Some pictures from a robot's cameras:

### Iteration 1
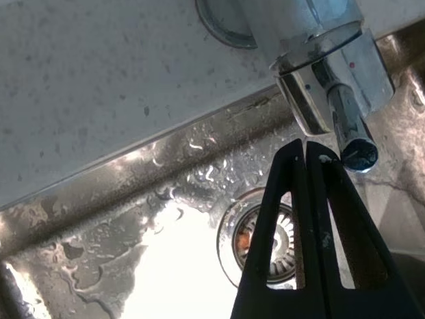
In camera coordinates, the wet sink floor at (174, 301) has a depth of 17.1 in.

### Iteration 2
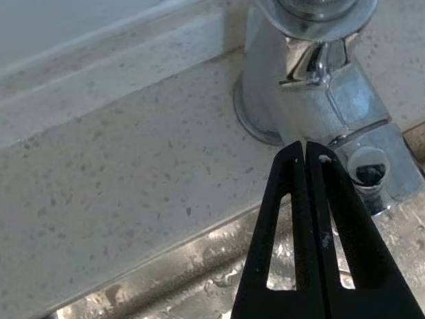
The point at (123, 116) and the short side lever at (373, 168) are 5.9 in apart.
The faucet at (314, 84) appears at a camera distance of 6.9 in.
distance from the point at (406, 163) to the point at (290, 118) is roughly 2.0 in
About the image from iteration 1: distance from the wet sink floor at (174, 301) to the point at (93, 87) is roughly 10.4 in
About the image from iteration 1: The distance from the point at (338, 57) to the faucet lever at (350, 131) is 1.2 in.
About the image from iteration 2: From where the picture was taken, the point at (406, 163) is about 6.7 in away.
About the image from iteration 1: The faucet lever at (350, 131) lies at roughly 6.5 in from the camera.
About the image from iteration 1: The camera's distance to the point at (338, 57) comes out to 6.8 in.
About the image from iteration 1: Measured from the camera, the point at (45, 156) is 9.1 in away.
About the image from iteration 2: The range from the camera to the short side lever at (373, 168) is 6.6 in.
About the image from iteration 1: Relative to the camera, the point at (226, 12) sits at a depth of 9.1 in.
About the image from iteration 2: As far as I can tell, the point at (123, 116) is 10.4 in from the camera.
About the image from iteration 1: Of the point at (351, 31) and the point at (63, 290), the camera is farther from the point at (63, 290).
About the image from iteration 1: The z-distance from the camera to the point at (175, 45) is 9.6 in.
